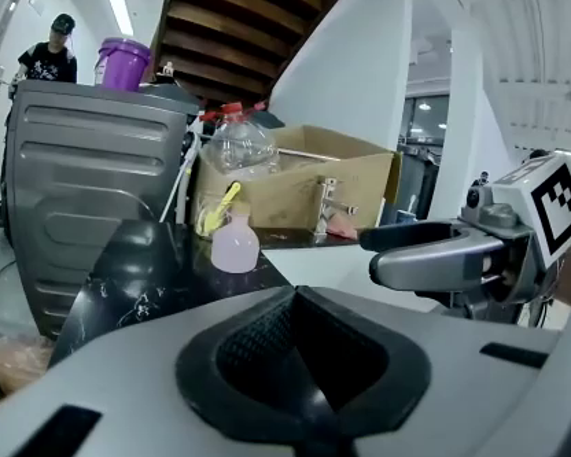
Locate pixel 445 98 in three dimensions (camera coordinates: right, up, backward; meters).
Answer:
(3.029, 2.284, -2.743)

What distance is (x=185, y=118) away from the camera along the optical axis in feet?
1.583

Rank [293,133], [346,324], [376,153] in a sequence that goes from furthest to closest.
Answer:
1. [293,133]
2. [376,153]
3. [346,324]

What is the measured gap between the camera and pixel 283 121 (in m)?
1.933

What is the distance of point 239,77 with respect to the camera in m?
2.002

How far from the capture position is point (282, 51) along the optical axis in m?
1.603

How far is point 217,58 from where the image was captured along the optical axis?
63.05 inches

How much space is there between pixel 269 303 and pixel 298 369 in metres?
0.137

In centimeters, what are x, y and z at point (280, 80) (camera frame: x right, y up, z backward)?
(-6.6, 167.2, -196.0)

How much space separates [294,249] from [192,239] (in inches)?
9.37

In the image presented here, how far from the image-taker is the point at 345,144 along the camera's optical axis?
2.766ft

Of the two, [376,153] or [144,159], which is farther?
[376,153]

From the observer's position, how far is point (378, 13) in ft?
2.907

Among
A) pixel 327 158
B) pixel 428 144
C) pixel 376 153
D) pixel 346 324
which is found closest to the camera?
pixel 346 324

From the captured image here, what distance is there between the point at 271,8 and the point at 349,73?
3.219ft

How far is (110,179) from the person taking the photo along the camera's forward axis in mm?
449

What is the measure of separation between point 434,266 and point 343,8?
217.2cm

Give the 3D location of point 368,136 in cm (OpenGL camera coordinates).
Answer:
(51.6, 55.1, -112.7)

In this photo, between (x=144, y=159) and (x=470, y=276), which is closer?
(x=470, y=276)

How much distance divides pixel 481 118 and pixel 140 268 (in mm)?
2358

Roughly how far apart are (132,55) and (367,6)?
1696 millimetres

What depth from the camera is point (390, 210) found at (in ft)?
4.414

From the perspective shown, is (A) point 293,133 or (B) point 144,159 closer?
(B) point 144,159
